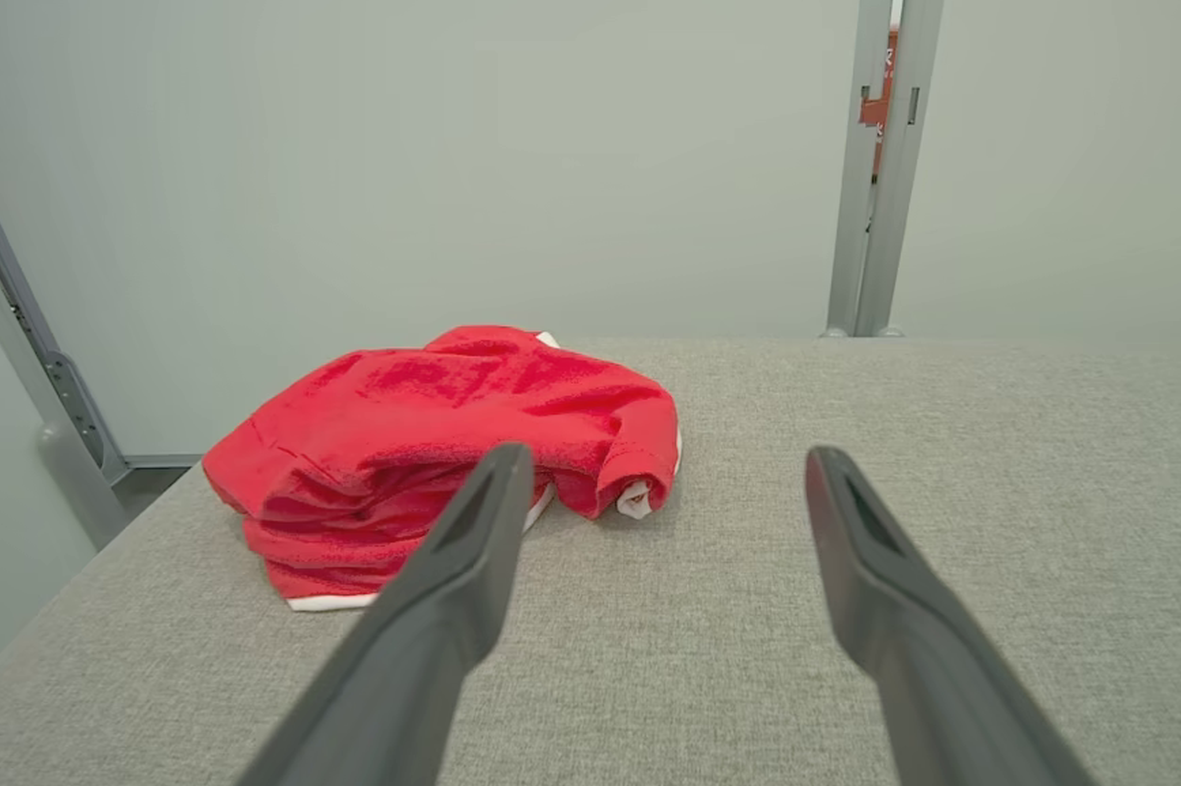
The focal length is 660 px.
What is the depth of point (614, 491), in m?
0.280
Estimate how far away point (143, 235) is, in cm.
75.5
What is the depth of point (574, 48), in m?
0.651
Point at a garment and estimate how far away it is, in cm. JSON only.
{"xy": [342, 468], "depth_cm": 24.5}
